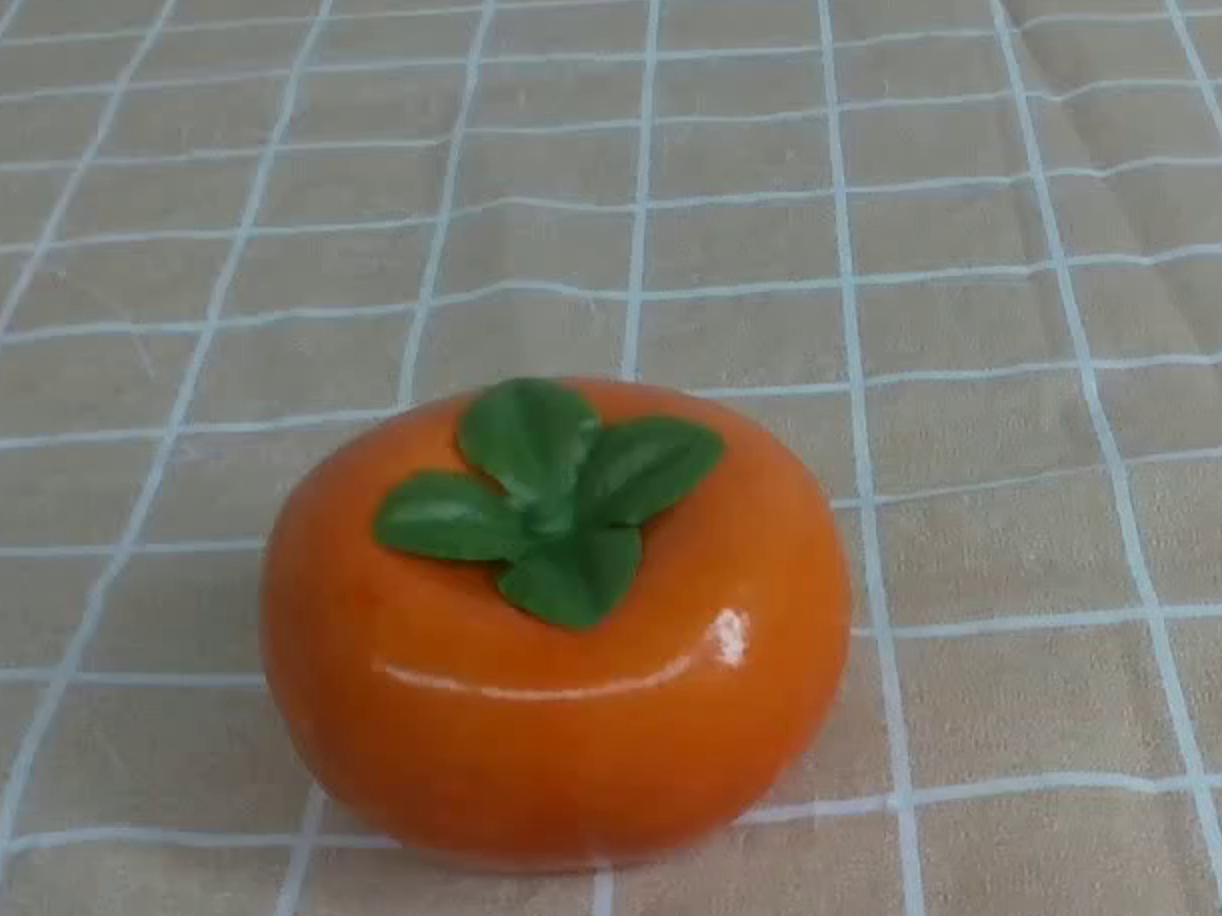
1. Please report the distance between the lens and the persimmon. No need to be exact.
around 0.25 m
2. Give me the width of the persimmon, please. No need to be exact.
around 0.09 m
